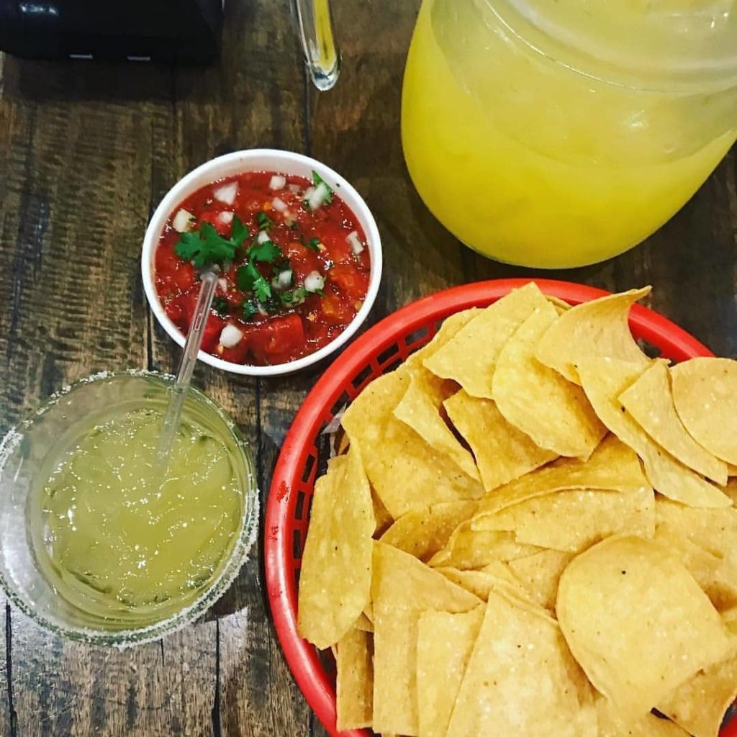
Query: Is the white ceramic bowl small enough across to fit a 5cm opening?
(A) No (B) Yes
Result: A
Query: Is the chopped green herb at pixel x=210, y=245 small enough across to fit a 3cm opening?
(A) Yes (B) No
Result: A
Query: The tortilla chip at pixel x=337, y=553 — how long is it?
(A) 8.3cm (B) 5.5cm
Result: A
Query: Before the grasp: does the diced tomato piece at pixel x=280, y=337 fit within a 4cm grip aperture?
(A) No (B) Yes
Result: B
